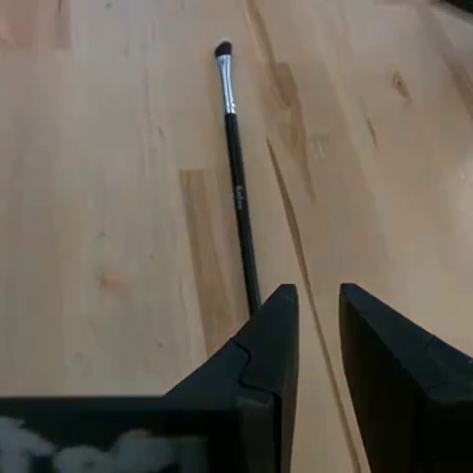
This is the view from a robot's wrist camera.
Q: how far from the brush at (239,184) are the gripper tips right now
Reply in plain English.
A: Right now, the brush at (239,184) is 0.097 m from the gripper tips.
